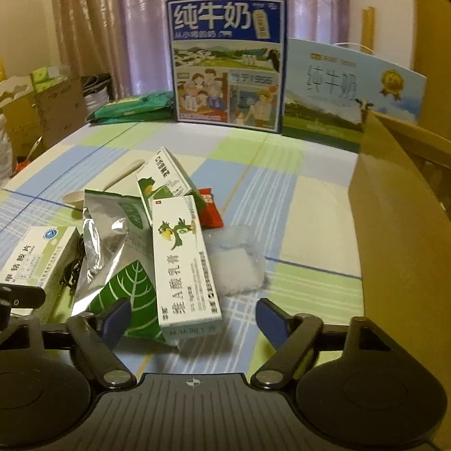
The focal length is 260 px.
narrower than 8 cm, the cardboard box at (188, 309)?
Yes
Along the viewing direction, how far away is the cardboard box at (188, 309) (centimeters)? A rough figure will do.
It's 15 cm away.
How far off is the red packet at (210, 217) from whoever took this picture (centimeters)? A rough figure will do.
Looks like 29 cm.
